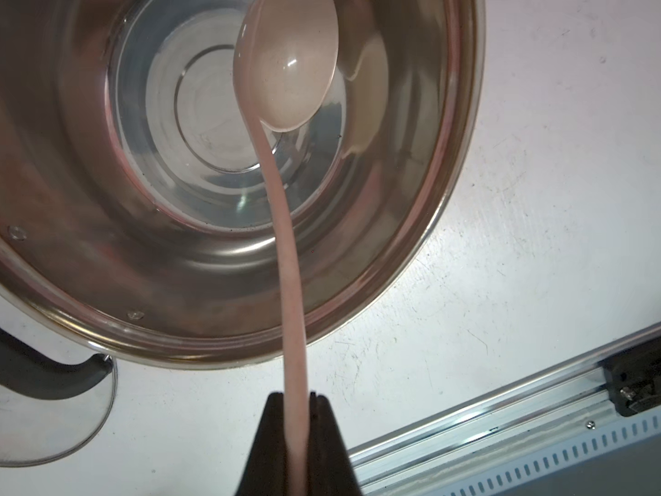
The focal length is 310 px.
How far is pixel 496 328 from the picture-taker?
13.13 inches

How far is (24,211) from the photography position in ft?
0.516

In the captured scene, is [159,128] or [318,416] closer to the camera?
[318,416]

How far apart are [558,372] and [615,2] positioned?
1.036 feet

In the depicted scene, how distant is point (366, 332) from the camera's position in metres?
0.318

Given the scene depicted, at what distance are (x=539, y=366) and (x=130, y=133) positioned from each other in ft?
1.460

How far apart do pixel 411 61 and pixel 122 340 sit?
8.68 inches

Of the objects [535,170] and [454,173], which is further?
[535,170]

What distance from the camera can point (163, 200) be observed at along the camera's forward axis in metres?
0.247

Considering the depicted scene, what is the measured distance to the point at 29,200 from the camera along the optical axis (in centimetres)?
16.1

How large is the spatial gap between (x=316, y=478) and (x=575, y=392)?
16.05 inches

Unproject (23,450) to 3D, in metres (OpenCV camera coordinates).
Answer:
(-0.335, 0.207, 0.307)

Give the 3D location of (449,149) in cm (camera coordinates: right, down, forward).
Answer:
(5.7, -4.6, 15.7)

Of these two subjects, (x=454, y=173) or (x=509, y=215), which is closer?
(x=454, y=173)

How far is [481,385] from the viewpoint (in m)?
0.352

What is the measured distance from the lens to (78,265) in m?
0.169

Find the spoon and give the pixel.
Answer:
(289, 69)

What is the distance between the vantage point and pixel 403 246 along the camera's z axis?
16.9 cm
